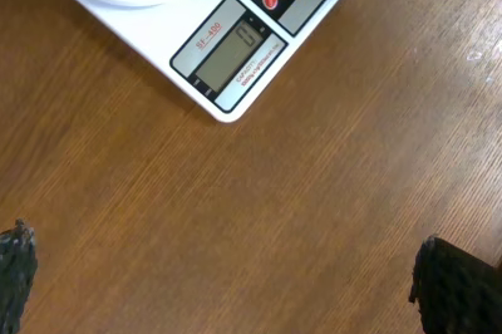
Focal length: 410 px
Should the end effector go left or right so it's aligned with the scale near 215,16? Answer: left
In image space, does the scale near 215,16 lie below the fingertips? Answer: no
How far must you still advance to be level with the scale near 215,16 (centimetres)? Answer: 21.6
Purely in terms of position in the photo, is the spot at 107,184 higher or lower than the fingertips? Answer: higher
